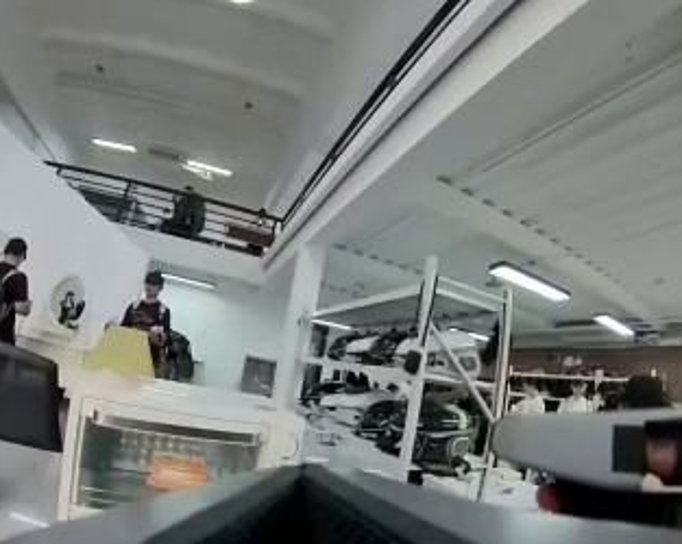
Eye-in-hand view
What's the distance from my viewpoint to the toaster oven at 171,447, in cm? The toaster oven at 171,447 sits about 52.2 cm away.
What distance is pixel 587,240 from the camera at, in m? It's about 3.093 m away.
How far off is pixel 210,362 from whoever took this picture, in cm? Pixel 210,362 sits about 553.9 cm away.
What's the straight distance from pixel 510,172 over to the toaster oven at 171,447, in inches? That's roughly 108.2 in.
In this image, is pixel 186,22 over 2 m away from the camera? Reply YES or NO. YES
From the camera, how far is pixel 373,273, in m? I'd say 4.974 m.
